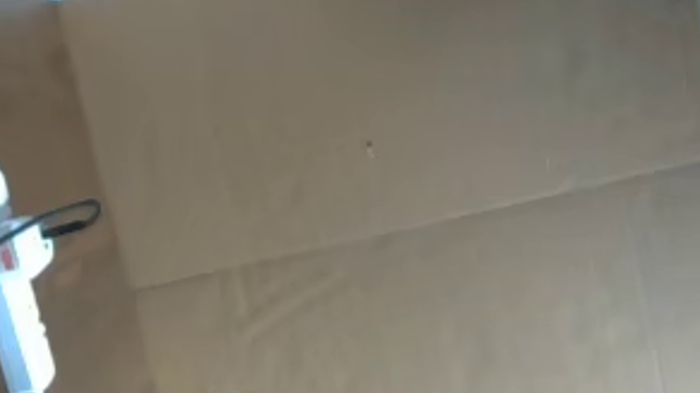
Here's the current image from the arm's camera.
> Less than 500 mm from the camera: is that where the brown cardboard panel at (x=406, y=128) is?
no
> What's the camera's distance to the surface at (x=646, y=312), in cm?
approximately 103.1 cm
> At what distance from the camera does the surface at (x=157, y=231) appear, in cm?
approximately 103.8 cm
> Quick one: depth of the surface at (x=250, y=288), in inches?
approximately 41.0 in
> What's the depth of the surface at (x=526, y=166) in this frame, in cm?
approximately 102.0 cm
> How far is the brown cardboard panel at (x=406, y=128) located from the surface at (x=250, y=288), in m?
approximately 0.292 m
